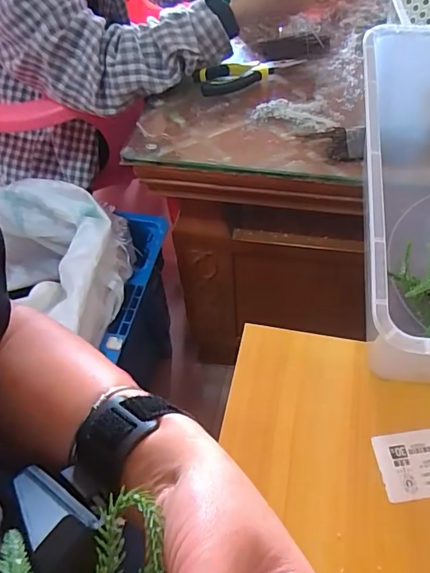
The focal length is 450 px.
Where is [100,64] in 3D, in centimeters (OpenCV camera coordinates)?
(-14.7, -29.3, 61.0)

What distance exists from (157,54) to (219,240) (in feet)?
0.83

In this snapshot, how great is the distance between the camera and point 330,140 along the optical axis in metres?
0.51

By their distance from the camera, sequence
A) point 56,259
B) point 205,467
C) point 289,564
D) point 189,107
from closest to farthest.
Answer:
1. point 289,564
2. point 205,467
3. point 189,107
4. point 56,259

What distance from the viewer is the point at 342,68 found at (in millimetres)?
636

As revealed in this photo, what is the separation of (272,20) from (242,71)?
0.16m

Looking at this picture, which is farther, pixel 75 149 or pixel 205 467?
pixel 75 149

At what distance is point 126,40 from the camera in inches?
23.59

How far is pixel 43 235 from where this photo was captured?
0.78 meters

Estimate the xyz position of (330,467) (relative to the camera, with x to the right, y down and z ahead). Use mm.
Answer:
(90, 138, 335)

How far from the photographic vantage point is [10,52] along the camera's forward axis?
65.9 cm

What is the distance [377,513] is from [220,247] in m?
0.42

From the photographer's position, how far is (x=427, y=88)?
0.41 meters

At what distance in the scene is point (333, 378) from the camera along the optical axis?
14.58 inches

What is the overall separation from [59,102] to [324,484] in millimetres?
634

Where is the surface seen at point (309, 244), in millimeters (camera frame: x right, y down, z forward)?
(137, -60, 625)

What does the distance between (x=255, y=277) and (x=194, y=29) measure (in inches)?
13.76

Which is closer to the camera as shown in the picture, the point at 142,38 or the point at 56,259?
the point at 142,38

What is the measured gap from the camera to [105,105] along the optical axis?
2.091 feet

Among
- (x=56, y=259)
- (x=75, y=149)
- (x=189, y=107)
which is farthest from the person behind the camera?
(x=56, y=259)

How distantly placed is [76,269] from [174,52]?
314mm

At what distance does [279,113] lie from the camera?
1.862 ft

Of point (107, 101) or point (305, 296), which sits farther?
point (305, 296)
